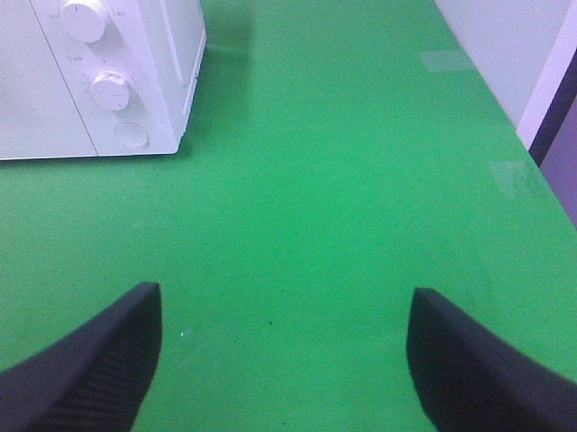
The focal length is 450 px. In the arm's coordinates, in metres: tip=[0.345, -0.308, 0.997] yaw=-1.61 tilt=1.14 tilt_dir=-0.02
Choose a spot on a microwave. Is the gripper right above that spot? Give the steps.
Microwave: at (99, 76)
Spot straight below the gripper: below the picture
Gap right in the picture ≈ -0.181 m
Gap up in the picture ≈ 0.331 m
Picture right, in the arm's axes = (cos(yaw), sin(yaw)) = (cos(-1.61), sin(-1.61)) = (-0.039, -0.999)
Picture up, in the arm's axes = (-sin(yaw), cos(yaw)) = (0.999, -0.039)
Move = gap right * picture right + gap up * picture up = -0.181 * (-0.039, -0.999) + 0.331 * (0.999, -0.039) = (0.338, 0.168) m
Goal = tip + move = (0.345, -0.308) + (0.338, 0.168) = (0.683, -0.140) m
Distance to move = sqrt(0.338^2 + 0.168^2) = 0.377 m
Lined up (within 0.02 m)? 0.377 >= 0.02, so no
